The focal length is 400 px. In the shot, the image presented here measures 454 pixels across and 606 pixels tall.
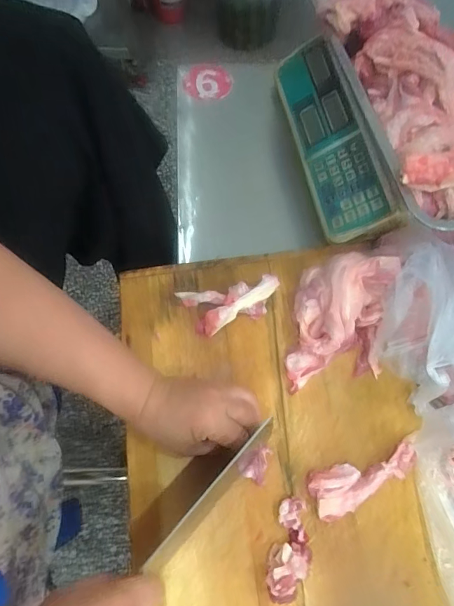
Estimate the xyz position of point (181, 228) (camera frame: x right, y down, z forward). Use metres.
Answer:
(-0.061, -0.100, 0.535)

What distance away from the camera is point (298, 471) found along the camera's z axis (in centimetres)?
42.1

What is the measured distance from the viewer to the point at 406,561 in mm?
394

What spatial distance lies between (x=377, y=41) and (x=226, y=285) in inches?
12.68

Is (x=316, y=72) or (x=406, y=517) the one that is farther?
(x=316, y=72)

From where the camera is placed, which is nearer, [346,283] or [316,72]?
[346,283]

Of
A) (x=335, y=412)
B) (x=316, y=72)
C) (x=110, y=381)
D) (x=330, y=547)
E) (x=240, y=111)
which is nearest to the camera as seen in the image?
(x=110, y=381)

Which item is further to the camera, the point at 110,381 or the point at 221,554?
the point at 221,554

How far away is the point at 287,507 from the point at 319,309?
0.207 m

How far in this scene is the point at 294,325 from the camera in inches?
18.58

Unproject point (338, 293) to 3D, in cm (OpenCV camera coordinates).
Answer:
(12.1, -1.0, 43.1)

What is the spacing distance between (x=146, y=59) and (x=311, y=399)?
1.138 m

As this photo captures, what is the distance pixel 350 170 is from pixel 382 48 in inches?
5.25

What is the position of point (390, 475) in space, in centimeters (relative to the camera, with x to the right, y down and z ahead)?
(17.0, 17.9, 41.2)

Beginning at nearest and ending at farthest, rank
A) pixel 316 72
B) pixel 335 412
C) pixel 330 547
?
pixel 330 547, pixel 335 412, pixel 316 72

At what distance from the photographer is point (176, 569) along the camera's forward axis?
389 mm

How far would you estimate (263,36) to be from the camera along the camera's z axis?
1216 millimetres

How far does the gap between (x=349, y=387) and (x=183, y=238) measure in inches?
11.32

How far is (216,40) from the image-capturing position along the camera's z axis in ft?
3.960

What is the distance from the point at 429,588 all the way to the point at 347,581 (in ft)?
0.262

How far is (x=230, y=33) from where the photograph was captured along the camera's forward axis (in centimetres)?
118.3

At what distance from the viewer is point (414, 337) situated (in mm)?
434

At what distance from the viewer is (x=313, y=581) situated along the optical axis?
1.269ft
